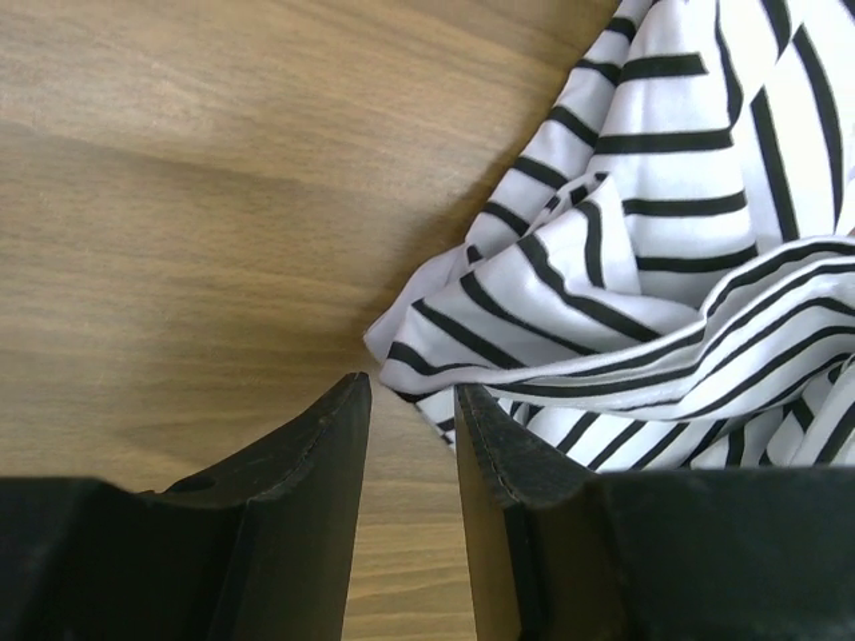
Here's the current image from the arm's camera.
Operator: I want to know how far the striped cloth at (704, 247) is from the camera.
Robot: around 15.1cm
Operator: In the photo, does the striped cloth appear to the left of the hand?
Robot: no
